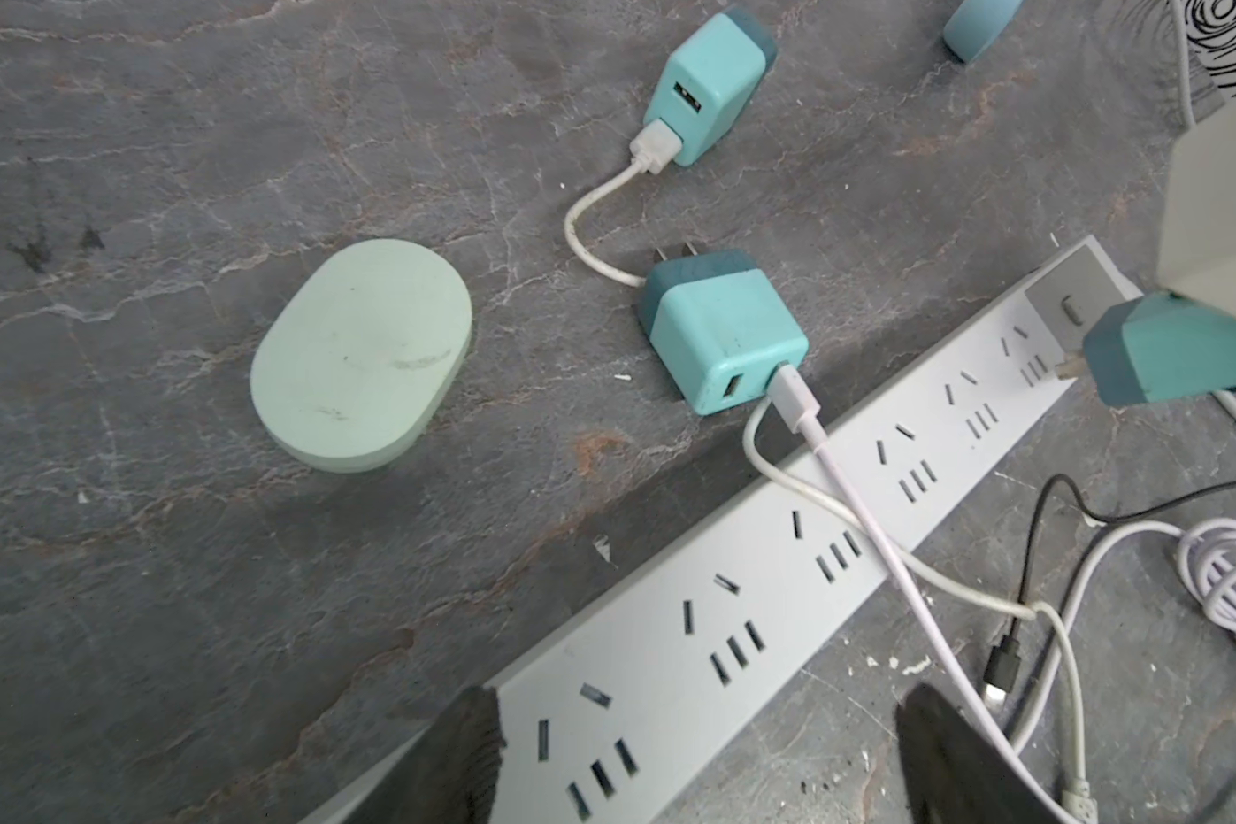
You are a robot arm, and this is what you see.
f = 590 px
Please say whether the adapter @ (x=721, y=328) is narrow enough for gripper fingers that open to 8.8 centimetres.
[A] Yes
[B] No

A

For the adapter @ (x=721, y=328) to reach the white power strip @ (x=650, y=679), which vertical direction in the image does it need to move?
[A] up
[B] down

B

